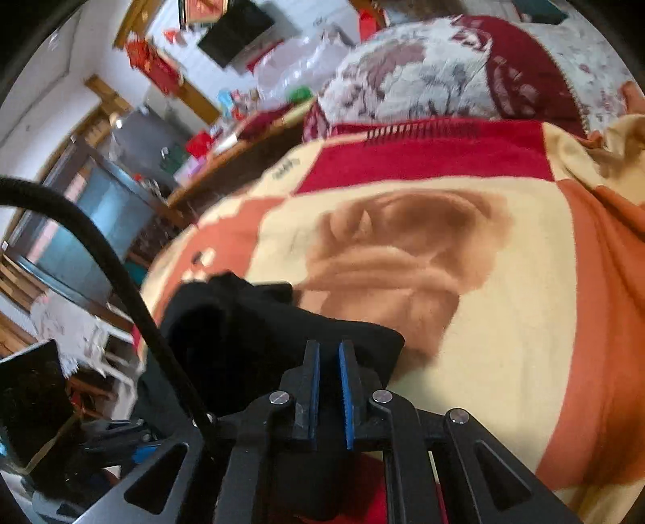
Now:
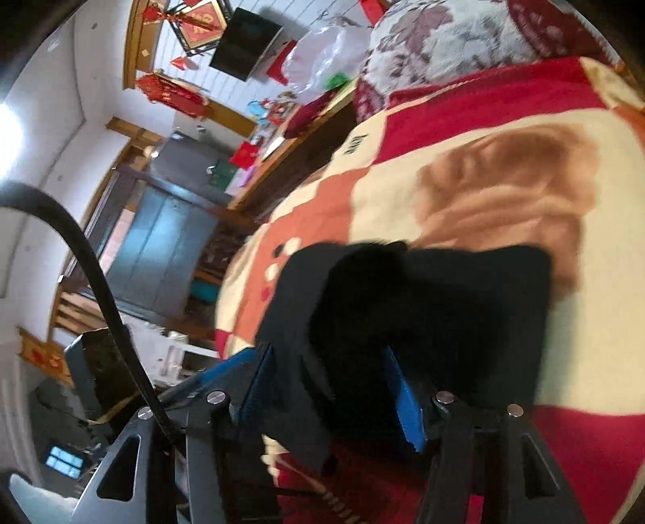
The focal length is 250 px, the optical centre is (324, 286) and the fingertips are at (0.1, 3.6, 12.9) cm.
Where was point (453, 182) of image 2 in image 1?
[347, 234]
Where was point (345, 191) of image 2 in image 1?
[258, 217]
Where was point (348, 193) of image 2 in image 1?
[260, 220]
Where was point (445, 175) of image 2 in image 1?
[341, 225]
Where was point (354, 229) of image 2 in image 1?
[255, 259]
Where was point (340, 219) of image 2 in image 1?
[248, 244]
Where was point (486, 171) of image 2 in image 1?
[381, 230]
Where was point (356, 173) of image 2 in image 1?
[275, 199]
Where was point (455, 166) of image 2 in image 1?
[354, 218]
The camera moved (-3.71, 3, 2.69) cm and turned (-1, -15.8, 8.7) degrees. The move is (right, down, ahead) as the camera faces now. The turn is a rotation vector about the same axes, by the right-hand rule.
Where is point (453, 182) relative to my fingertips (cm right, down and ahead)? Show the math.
In image 1: (347, 234)
Lens distortion: too large to triangulate
Depth: about 17.3 cm
Right of the camera: about 10.7 cm
Down from the camera: about -8.5 cm
Offset = (right, down, depth) - fingertips = (10.7, -8.5, 17.3) - (0.1, 3.6, 12.9) = (10.6, -12.1, 4.4) cm
Would the fingertips close on that exact spot? no
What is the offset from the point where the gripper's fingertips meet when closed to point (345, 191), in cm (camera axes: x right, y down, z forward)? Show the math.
In image 1: (258, 217)
Lens distortion: too large to triangulate
Depth: about 28.5 cm
Right of the camera: about 2.6 cm
Down from the camera: about -11.4 cm
Offset = (right, down, depth) - fingertips = (2.6, -11.4, 28.5) - (0.1, 3.6, 12.9) = (2.5, -15.0, 15.6) cm
Would the fingertips close on that exact spot? no
